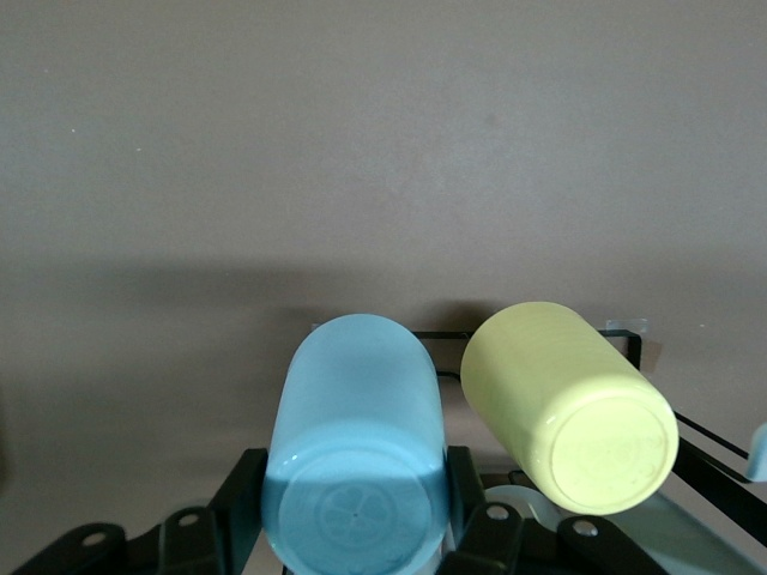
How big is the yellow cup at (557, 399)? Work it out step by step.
Real size ~ 10.1 cm
Opposite edges: (482, 324), (651, 493)
Size in pixels = sqrt((651 - 482)**2 + (493 - 324)**2) = 239 px
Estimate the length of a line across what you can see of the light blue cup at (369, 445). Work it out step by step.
Real size ~ 5.3 cm
Opposite edges: (271, 445), (444, 445)
Size in pixels = 444 - 271 = 173 px
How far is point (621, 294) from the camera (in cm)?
33.4
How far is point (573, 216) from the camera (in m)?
0.32
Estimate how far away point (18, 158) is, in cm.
28.6
